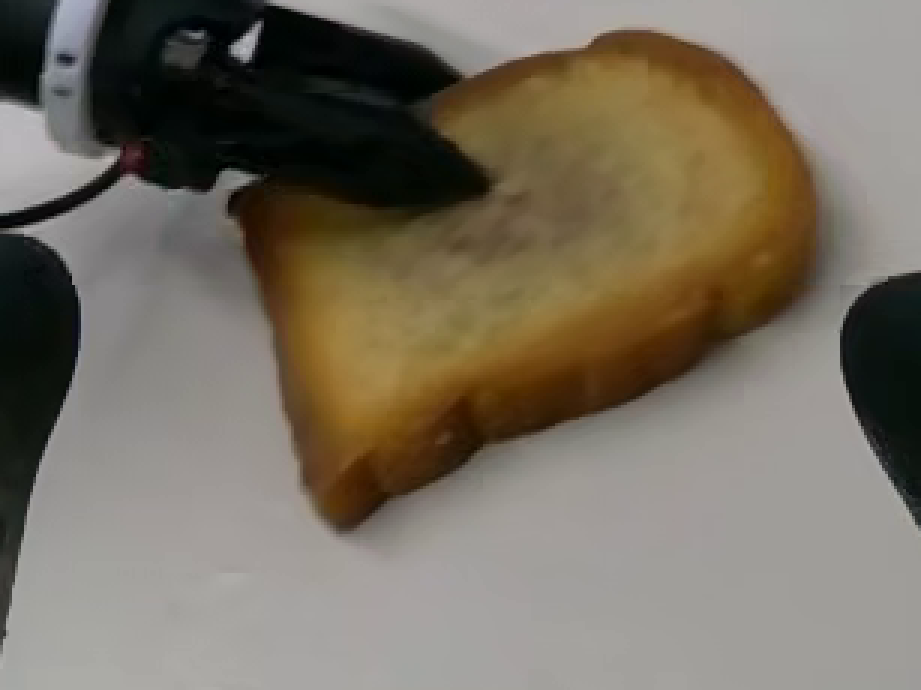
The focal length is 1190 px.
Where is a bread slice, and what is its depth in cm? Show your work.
Position in the image: (643, 229)
Edge pixels: (280, 362), (787, 130)
Apparent size = sqrt((787 - 280)**2 + (362 - 130)**2) = 558 px
Physical size ~ 13.6 cm
Depth = focal length * physical size / apparent size = 1190 * 13.6 / 558 = 29.0 cm
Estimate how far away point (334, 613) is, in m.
0.252
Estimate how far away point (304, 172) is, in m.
0.310
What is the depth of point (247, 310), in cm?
34.2
